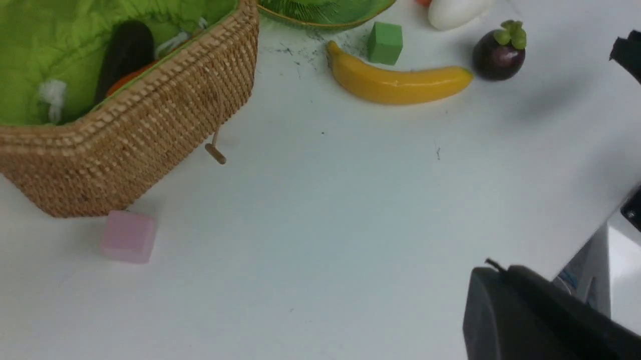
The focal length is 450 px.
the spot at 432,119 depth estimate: 56.0 cm
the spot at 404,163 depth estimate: 52.0 cm
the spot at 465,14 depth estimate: 60.6 cm
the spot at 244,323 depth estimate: 40.1 cm
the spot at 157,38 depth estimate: 50.1 cm
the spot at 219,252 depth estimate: 42.8 cm
